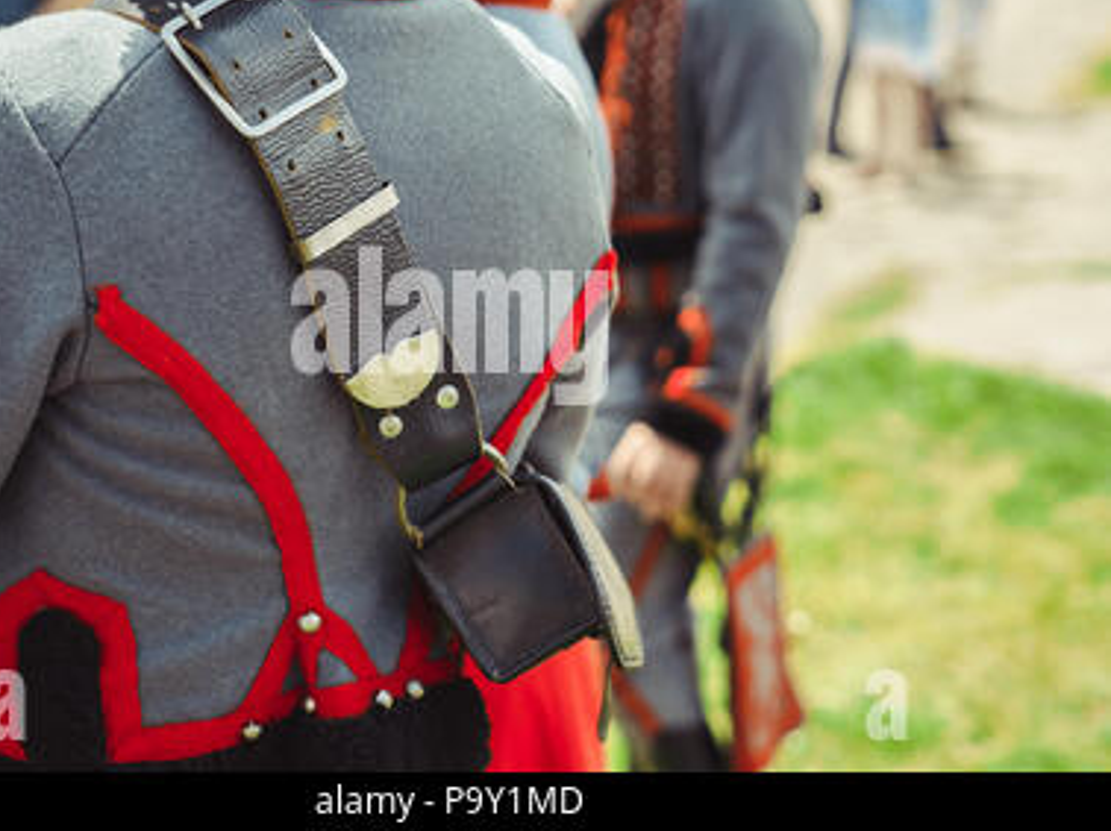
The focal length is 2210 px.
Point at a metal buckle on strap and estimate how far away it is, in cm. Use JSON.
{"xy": [210, 86], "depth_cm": 114.0}
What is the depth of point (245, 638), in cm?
122.2
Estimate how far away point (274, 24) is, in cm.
115.5
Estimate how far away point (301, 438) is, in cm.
119.8
